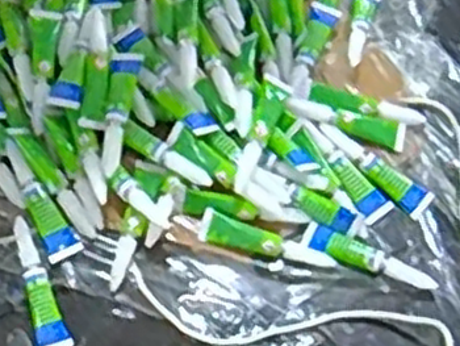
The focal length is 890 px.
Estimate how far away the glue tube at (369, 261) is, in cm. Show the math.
Endpoints: (303, 233), (437, 286)
Physical size ≈ 8.7 cm
Size in the image = √((437 - 303)² + (286 - 233)²) = 144 px
Depth = focal length × physical size / size in the image = 890 × 8.7 / 144 = 53.8 cm
